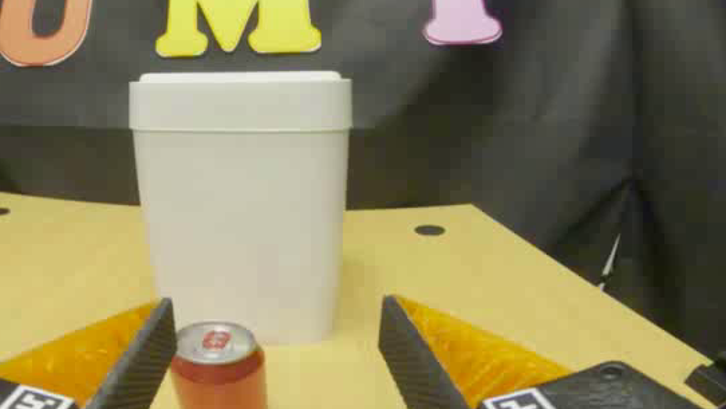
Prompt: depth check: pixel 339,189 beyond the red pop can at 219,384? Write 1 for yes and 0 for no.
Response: 1

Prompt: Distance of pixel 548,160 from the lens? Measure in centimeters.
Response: 88.1 cm

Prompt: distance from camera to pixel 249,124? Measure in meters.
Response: 0.339 m

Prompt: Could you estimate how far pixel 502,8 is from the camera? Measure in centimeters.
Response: 78.0 cm

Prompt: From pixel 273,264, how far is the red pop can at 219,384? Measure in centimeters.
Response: 15.7 cm

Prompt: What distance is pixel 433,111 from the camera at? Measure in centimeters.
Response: 84.7 cm

